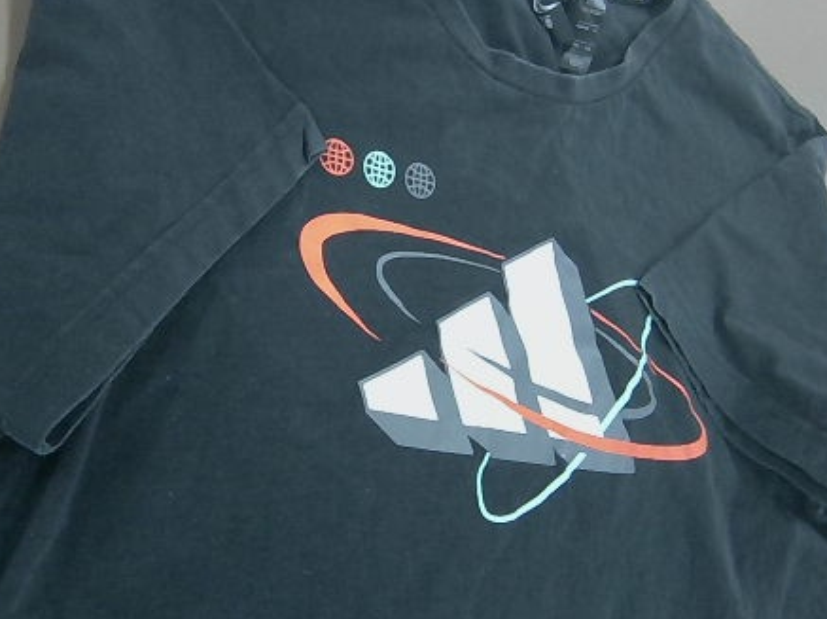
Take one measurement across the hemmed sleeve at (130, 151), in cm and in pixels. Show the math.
Real span: about 12.1 cm
Edges: (3, 121), (290, 189)
Apparent span = sqrt((290 - 3)^2 + (189 - 121)^2) = 295 px
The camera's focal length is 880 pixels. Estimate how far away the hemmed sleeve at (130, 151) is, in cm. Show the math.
Distance from the camera = focal length * real span / apparent span = 880 * 12.1 / 295 = 36.1 cm
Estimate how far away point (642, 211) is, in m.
0.492
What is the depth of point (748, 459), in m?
0.499
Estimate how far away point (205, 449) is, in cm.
35.7
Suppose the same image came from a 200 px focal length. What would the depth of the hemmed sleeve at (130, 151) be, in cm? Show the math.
Distance from the camera = focal length * real span / apparent span = 200 * 12.1 / 295 = 8.2 cm
